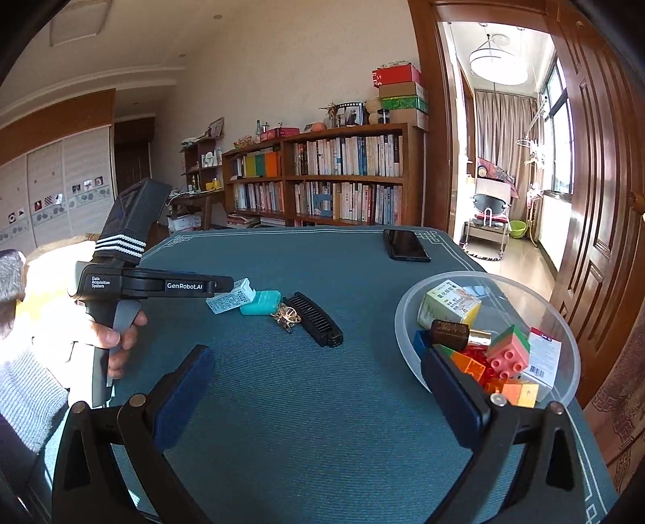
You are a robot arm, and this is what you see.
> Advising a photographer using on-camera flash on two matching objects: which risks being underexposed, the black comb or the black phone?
the black phone
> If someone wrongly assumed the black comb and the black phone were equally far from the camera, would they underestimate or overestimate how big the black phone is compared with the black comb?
underestimate
